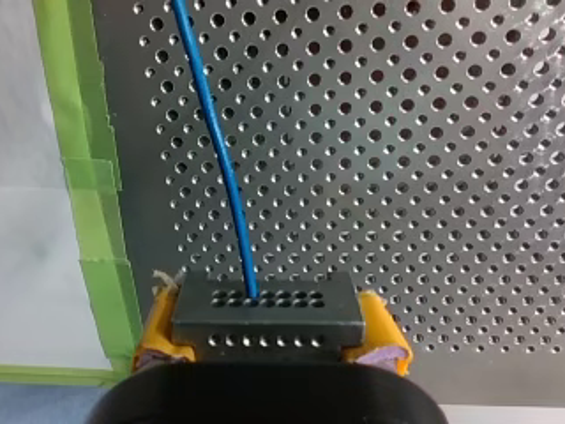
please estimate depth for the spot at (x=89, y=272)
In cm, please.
Around 43.4 cm
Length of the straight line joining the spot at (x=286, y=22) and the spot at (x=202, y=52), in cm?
Around 5.7 cm
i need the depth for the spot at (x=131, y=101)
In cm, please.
Around 36.2 cm
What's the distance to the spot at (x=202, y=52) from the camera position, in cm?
Around 34.2 cm
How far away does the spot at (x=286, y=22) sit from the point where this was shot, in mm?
Around 330 mm
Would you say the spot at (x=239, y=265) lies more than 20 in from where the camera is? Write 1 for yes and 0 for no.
0
